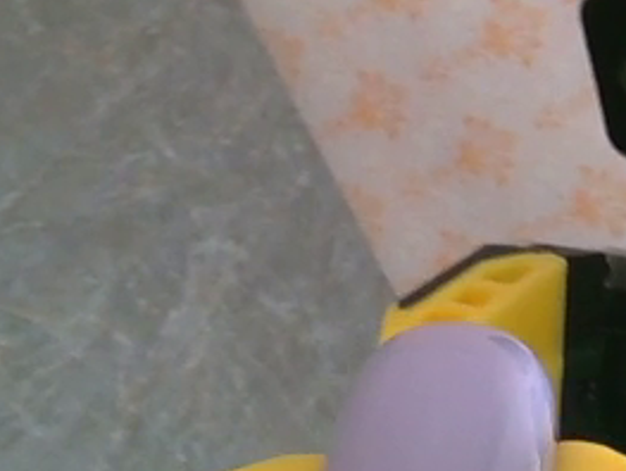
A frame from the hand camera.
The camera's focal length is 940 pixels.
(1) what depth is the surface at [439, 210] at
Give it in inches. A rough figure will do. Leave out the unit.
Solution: 29
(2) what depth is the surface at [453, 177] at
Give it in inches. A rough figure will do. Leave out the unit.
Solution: 28
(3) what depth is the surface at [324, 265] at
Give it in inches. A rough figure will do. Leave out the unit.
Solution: 25
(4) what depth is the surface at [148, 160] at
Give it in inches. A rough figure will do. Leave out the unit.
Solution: 21
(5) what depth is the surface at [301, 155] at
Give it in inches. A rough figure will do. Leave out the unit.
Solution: 27
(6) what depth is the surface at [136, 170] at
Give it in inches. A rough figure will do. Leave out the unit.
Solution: 21
